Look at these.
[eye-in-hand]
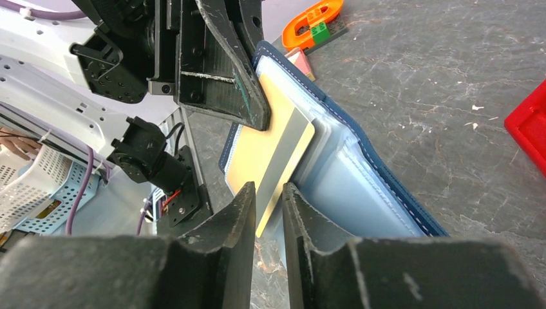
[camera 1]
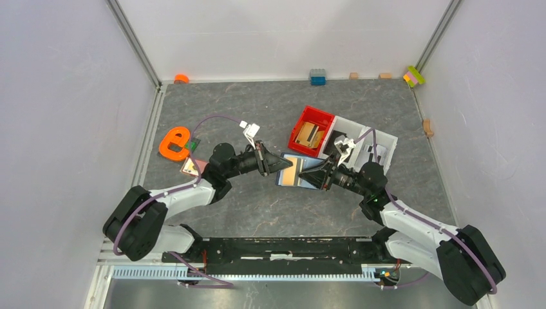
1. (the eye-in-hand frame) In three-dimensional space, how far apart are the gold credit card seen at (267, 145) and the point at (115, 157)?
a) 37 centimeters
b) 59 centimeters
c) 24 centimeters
a
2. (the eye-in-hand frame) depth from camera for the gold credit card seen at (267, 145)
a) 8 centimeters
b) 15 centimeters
b
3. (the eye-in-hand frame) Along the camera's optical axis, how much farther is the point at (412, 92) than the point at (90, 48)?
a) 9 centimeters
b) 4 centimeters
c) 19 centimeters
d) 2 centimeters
a
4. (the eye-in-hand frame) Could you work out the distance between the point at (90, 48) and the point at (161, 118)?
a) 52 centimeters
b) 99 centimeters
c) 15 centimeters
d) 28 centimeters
a
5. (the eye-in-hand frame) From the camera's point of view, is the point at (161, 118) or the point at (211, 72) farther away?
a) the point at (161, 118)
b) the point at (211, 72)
a
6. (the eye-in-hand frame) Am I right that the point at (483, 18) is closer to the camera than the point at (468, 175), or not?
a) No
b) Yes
a
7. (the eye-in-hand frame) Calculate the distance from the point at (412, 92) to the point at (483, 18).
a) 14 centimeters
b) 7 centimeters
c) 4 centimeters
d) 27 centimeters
a
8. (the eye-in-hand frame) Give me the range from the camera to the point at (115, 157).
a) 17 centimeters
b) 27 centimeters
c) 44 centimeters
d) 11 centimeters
c
